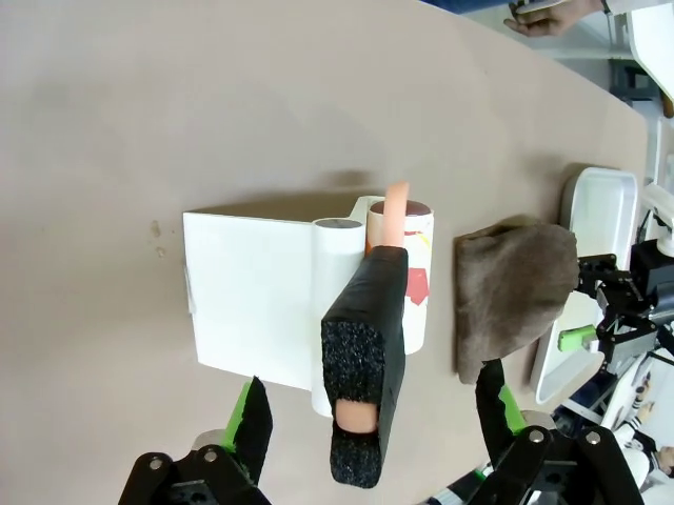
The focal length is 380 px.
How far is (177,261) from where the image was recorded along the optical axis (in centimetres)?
22.1

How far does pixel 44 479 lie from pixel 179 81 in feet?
1.009

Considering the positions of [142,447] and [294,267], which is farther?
[142,447]

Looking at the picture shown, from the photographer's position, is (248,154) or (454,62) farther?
(454,62)

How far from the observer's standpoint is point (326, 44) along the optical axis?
23.0 centimetres

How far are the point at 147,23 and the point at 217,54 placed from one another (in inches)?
1.88

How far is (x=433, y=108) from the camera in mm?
289

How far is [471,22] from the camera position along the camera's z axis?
0.285 meters

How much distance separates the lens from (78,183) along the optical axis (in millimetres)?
178

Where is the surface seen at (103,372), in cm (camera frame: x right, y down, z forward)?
(-15.3, 7.5, 21.1)

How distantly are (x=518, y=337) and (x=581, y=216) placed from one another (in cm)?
22.5

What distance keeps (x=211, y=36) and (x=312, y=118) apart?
85mm

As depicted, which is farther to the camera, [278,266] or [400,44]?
[400,44]

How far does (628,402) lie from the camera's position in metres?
1.744

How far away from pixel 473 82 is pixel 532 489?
32.3 cm

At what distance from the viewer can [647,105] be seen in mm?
2232

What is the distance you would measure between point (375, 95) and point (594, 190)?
41.8cm

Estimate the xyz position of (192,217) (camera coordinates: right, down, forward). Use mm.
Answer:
(-85, -24, 213)

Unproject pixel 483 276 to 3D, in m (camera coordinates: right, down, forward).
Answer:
(0.144, 0.018, 0.356)

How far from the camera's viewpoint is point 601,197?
49.9cm

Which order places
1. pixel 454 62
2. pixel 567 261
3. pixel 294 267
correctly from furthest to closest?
pixel 567 261 → pixel 454 62 → pixel 294 267

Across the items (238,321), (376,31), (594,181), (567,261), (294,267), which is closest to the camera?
(294,267)

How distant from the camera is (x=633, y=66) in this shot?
85.25 inches
